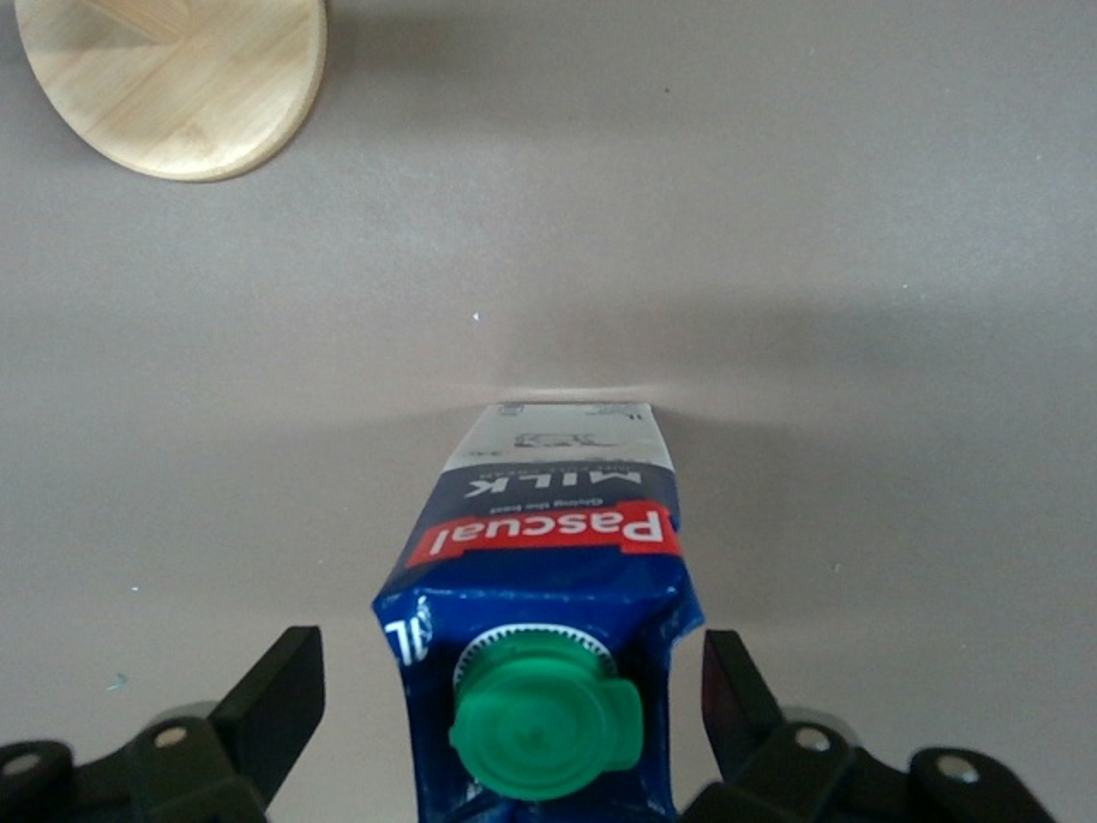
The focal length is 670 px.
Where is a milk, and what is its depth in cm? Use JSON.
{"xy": [545, 566], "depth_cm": 13.1}
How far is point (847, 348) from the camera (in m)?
0.298
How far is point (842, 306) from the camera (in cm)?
29.4
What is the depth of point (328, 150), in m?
0.288
